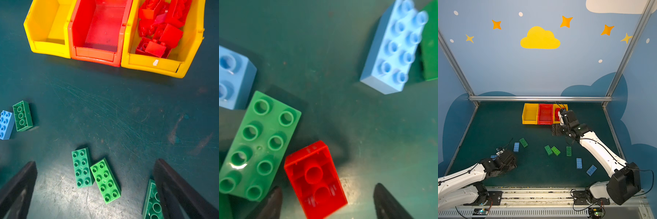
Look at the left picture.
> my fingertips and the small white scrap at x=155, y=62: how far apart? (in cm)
22.6 centimeters
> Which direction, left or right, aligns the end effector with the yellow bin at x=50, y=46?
left
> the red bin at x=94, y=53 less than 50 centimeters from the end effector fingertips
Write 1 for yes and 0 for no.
1
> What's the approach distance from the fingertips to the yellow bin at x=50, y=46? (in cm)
27.7 centimeters
